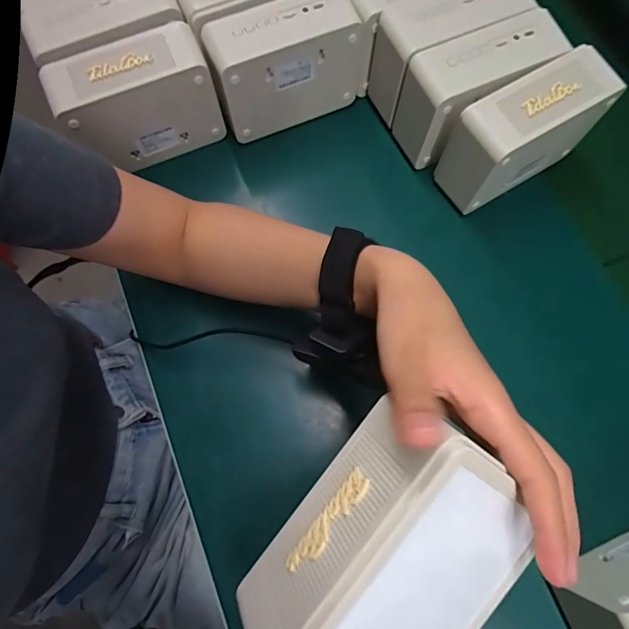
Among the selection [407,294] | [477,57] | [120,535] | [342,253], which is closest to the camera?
[407,294]

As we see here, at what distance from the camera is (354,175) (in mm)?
477

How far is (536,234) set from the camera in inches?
17.82

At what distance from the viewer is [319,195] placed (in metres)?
0.479

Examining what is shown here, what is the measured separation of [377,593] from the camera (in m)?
0.199

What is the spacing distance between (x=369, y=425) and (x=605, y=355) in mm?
340

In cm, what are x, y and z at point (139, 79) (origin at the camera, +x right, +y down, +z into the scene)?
(-14.9, -20.0, 37.4)

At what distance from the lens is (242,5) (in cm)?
39.3

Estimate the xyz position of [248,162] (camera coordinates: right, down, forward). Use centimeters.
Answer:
(-7.2, -16.5, 47.8)

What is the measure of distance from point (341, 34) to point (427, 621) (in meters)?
0.440

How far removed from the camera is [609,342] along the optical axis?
43.7 centimetres

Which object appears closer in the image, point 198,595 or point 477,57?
point 477,57

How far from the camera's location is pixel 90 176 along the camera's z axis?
0.934 ft

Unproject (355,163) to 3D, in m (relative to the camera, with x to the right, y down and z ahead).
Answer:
(0.044, -0.164, 0.478)

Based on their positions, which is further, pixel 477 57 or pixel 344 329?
pixel 477 57

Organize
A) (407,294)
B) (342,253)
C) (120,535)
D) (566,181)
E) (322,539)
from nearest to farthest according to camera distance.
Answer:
1. (322,539)
2. (407,294)
3. (342,253)
4. (120,535)
5. (566,181)

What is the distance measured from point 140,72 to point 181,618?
0.523 meters

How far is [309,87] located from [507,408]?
365 mm

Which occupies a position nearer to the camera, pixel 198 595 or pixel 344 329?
pixel 344 329

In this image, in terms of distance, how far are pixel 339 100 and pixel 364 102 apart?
30 millimetres

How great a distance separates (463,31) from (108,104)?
1.042 feet

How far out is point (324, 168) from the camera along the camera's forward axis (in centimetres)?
48.1

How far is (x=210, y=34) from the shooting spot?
387 millimetres
